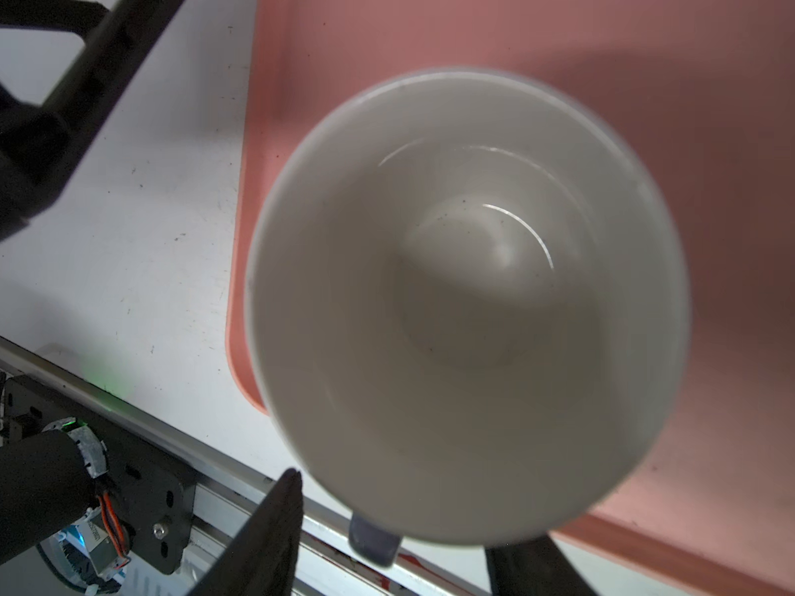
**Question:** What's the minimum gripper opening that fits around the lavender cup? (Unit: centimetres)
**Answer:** 8.6

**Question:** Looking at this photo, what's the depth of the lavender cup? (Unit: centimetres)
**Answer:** 13.6

